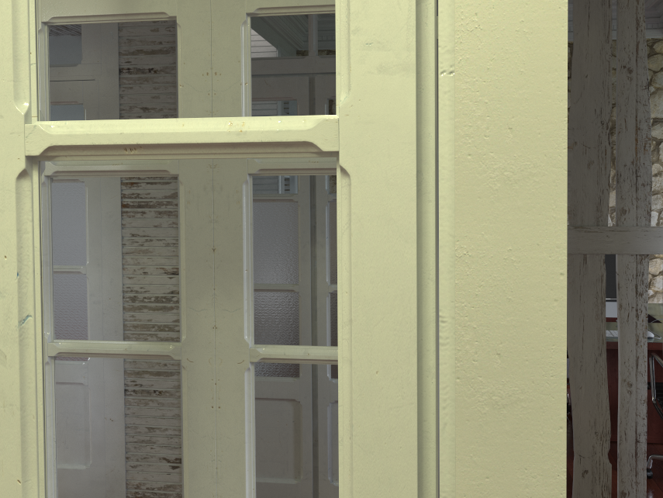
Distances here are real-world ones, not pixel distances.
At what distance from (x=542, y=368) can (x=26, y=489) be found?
1.85ft

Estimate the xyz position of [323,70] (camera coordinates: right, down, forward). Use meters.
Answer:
(-0.03, -0.80, 3.04)

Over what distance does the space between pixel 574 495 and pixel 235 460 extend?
1.98 m

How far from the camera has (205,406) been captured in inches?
64.8

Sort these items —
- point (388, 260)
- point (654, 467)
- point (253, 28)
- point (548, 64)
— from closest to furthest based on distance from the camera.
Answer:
1. point (548, 64)
2. point (388, 260)
3. point (253, 28)
4. point (654, 467)

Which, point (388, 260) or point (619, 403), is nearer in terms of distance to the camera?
point (388, 260)

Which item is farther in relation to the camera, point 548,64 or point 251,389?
point 251,389

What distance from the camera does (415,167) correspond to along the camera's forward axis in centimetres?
67

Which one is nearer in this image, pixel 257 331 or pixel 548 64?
pixel 548 64

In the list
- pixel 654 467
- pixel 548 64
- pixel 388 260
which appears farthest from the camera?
pixel 654 467

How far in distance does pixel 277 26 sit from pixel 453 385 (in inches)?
105

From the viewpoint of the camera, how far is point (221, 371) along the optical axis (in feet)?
5.35

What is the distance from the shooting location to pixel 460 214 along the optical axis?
24.6 inches

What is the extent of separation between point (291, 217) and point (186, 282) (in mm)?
1531

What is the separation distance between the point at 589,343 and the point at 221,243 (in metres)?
1.98

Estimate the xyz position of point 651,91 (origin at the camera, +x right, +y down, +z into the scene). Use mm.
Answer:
(2621, -1289, 5477)

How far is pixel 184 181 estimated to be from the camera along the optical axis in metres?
1.61

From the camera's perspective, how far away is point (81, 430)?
3405 mm

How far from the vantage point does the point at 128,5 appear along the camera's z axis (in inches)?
62.8

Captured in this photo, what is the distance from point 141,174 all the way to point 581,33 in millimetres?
2085

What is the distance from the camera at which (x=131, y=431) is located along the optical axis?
11.0 feet

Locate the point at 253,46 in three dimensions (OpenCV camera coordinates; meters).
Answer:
(-0.35, -0.92, 3.10)

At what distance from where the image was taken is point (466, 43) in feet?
2.01
